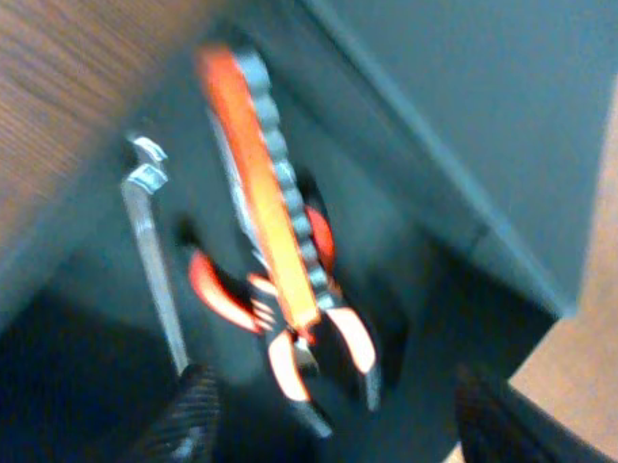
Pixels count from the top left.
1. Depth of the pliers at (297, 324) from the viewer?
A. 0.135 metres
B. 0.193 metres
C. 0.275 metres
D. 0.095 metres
B
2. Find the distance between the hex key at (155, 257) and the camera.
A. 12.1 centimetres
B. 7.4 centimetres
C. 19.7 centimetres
C
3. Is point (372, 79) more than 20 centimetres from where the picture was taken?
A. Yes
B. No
B
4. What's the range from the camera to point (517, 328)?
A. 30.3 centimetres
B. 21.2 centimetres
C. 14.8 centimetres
B
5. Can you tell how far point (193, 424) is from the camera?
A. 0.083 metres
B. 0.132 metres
A
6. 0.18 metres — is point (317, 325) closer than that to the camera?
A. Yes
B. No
B
